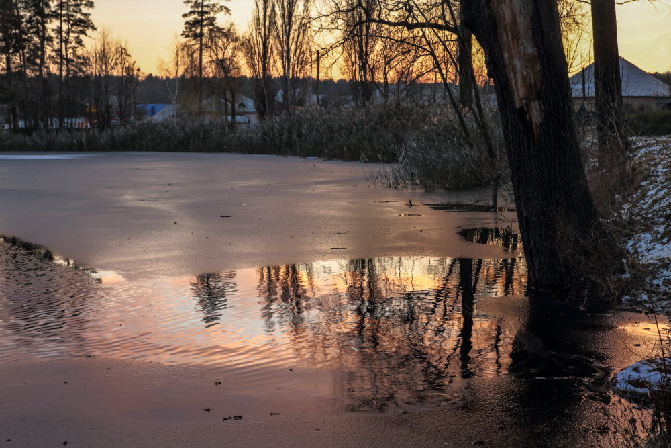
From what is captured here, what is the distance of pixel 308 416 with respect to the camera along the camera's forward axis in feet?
9.36

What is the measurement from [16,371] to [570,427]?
8.33 ft

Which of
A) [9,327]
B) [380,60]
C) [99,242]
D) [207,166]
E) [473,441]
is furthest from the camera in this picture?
[207,166]

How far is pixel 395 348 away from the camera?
3721mm

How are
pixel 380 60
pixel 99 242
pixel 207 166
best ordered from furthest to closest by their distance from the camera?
pixel 207 166 > pixel 380 60 > pixel 99 242

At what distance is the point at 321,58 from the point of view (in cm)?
1201

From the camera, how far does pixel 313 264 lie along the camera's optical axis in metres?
6.06

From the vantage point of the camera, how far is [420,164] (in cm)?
1215

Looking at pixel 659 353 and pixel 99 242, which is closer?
pixel 659 353

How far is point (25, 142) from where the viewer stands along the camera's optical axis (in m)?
37.6

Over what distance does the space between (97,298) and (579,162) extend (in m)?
3.56

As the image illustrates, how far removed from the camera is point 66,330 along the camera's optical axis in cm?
409

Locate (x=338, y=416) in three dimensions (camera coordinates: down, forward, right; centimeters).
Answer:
(78, 284, 1)

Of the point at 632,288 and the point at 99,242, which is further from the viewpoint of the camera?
the point at 99,242

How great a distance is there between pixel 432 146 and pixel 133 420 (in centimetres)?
1040

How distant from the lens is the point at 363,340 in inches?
152

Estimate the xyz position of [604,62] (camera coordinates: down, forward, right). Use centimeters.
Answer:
(-257, 1120, 427)

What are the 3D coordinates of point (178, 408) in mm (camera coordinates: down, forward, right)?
(771, 2943, -657)

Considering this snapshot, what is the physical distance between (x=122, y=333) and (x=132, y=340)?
0.16m

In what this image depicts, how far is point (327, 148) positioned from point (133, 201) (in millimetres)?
11777

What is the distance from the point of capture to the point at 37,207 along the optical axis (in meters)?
10.2

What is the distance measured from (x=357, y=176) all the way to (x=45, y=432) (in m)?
12.8

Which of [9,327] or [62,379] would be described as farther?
[9,327]
